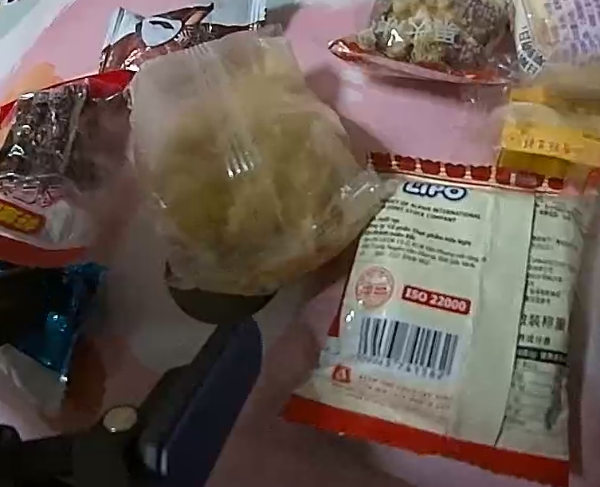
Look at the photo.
Between the point at (178,34) and the point at (190,370), the greater distance from the camera belongs to the point at (178,34).
The point at (496,2) is farther from the camera than the point at (578,461) by 3.5 centimetres.
Measured from the camera, the point at (354,138) sits behind the point at (417,180) by 2.7 centimetres.
